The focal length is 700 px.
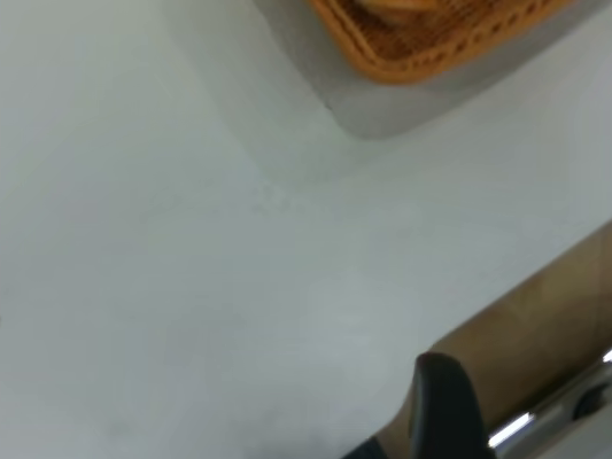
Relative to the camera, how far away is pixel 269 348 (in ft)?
1.52

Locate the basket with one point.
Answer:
[467, 47]

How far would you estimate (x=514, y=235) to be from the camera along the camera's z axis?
481mm

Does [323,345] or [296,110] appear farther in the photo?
[296,110]

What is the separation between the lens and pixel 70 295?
0.48 meters

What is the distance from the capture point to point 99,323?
0.47 meters

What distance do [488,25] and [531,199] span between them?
0.425 ft

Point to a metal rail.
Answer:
(571, 402)

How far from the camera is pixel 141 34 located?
0.52 metres

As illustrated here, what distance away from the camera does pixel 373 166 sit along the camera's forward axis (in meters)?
0.49

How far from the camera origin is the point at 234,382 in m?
0.46

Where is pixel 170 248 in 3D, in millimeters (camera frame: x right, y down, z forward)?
(-93, 13, 483)

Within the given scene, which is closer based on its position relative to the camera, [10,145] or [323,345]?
[323,345]

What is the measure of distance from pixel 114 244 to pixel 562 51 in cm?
34.6

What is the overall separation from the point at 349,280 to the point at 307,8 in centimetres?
20.6

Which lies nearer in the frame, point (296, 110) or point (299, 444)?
point (299, 444)

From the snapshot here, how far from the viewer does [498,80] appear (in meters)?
0.51

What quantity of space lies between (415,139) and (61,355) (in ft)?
0.93

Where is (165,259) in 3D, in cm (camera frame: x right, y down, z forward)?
(-9.6, 2.1, 48.1)
